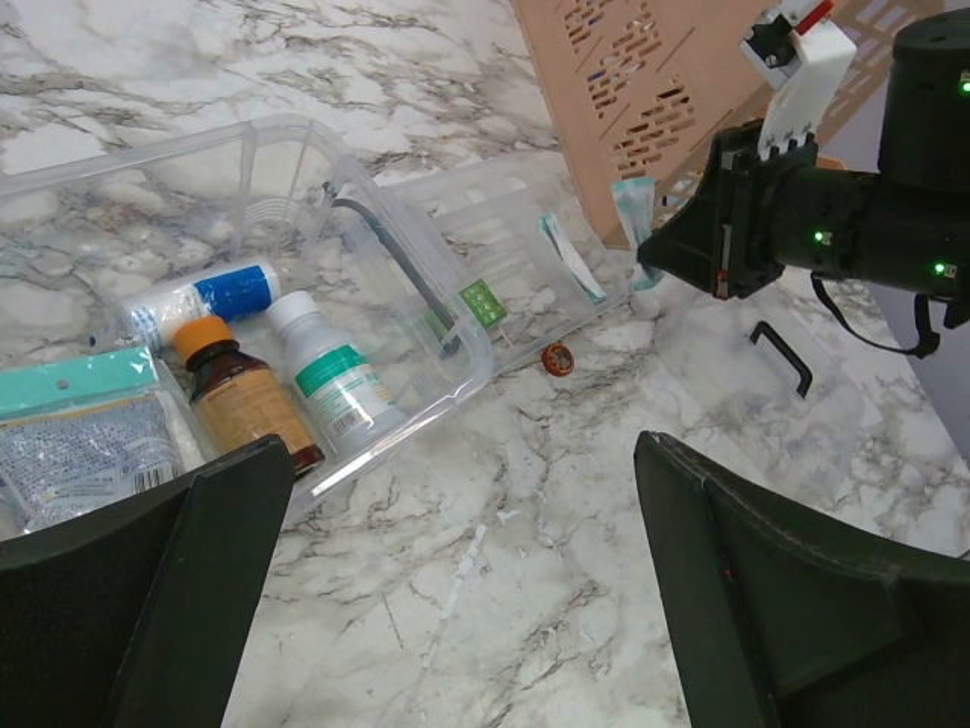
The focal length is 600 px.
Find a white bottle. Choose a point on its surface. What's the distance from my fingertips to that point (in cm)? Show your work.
Where the fingertips would meet: pixel (461, 446), depth ≈ 14.9 cm
White bottle: pixel (340, 379), depth ≈ 32.6 cm
Ahead = object depth - fingertip depth = 32.6 - 14.9 = 17.7 cm
Right of the fingertips ≈ -7.5 cm
Down from the fingertips ≈ -1.4 cm
Total distance = √(ahead² + right² + down²) = √(17.7² + (-7.5)² + (-1.4)²) = 19.3 cm
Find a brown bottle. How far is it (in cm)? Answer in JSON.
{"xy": [240, 398], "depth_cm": 29.8}
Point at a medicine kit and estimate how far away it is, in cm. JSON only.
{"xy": [397, 255], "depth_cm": 34.8}
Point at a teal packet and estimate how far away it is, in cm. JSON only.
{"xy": [73, 440], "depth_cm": 25.5}
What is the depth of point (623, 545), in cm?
42.4
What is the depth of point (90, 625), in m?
0.074
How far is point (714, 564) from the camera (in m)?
0.100
